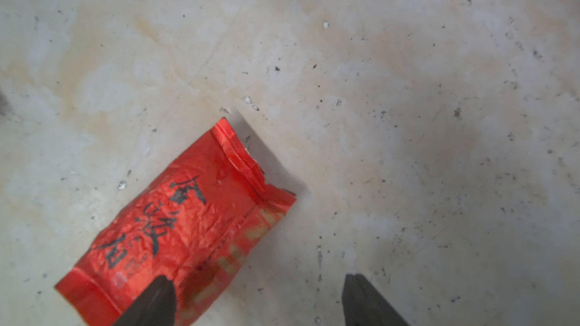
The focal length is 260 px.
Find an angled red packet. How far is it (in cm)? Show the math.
Location: (185, 232)
Edges: (134, 199), (222, 291)
Span in the image = sqrt((222 - 134)**2 + (291 - 199)**2) = 127 px
Physical span ~ 5.3 cm
Distance = focal length * physical span / span in the image = 260 * 5.3 / 127 = 10.9 cm
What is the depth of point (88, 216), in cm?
13.0
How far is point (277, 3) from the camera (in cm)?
15.4
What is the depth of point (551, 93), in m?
0.156
